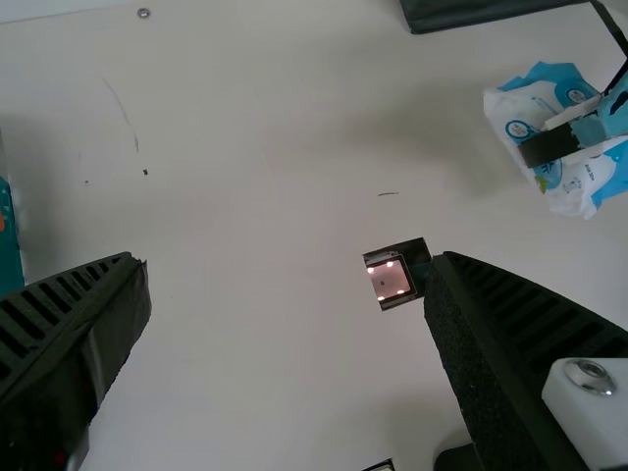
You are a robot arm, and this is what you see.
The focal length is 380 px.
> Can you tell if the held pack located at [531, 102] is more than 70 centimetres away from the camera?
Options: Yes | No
No
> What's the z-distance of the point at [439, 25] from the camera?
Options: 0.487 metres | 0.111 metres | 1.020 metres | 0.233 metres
0.487 metres
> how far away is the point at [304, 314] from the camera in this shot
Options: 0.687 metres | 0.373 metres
0.373 metres
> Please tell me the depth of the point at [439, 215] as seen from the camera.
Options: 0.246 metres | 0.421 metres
0.421 metres
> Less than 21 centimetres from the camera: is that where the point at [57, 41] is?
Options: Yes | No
No
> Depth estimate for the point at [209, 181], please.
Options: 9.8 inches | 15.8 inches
15.8 inches
